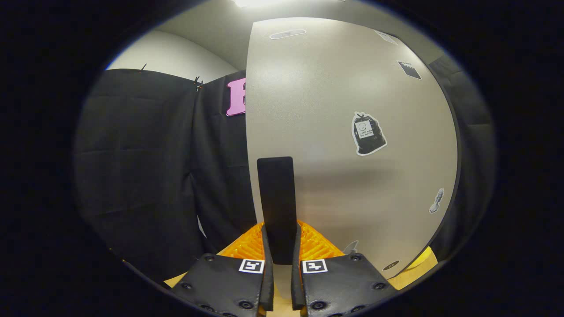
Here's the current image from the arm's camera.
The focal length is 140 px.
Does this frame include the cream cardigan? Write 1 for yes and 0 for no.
0
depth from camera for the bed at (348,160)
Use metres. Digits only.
Not in frame.
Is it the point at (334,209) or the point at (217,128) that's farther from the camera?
point at (217,128)
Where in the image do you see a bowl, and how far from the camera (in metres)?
Not in view.
